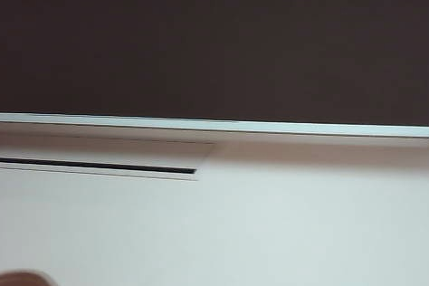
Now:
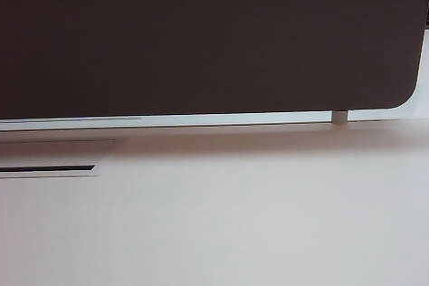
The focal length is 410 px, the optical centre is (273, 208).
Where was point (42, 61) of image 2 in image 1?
[156, 67]
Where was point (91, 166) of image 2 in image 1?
[193, 170]
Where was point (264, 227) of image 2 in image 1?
[358, 252]
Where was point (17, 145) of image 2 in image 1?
[127, 142]
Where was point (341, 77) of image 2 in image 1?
out of view
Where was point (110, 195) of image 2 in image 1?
[210, 202]
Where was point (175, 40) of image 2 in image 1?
[280, 51]
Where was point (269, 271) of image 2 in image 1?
out of view
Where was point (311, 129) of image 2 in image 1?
[409, 145]
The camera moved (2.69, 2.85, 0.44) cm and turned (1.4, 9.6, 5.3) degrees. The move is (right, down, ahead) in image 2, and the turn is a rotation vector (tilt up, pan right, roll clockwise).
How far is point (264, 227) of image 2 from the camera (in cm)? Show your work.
Match in image 1: (358, 252)
Lens distortion: small
Corrected for the turn = (358, 252) rotated by (-1.4, -9.6, -5.3) degrees = (292, 256)
Shift in y = 256 - 227 = 29 px
Pixels from centre = 256 - 208 = 48 px
Depth = (focal length * move down - pixels from centre * move ahead) / shift = (410 * 2.85 - 48 * 0.44) / 29 = (1168.5 - 21.12) / 29 = 1147.38 / 29 = 39.6 cm
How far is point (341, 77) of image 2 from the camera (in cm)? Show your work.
Match in image 1: out of view, so can't triangulate
Depth: about 55.6 cm
